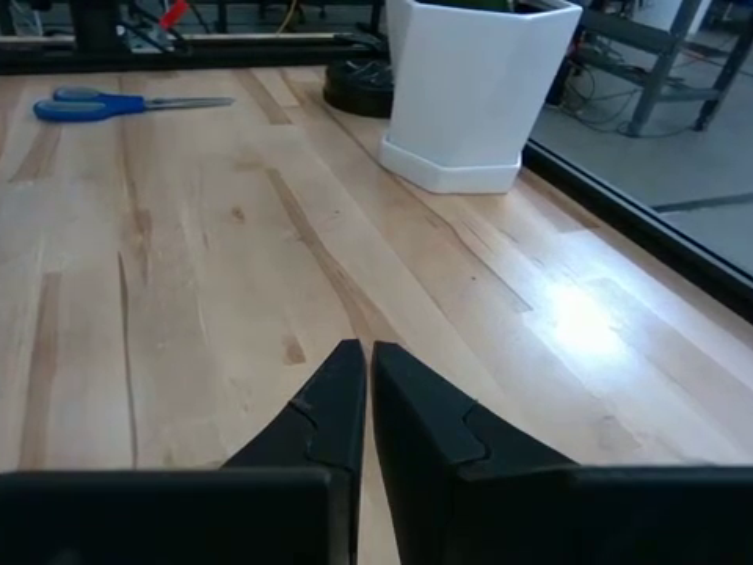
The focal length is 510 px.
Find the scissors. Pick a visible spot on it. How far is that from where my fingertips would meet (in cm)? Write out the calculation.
Where the fingertips would meet: pixel (378, 366), depth ≈ 10.9 cm
Scissors: pixel (77, 104), depth ≈ 49.7 cm
Ahead = object depth − fingertip depth = 49.7 − 10.9 = 38.8 cm
Right of the fingertips ≈ -25.7 cm
Down from the fingertips ≈ -19.0 cm
Distance = √(ahead² + right² + down²) = √(38.8² + (-25.7)² + (-19.0)²) = 50.3 cm
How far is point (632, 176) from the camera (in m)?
2.21
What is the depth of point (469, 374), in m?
0.26
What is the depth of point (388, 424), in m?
0.09
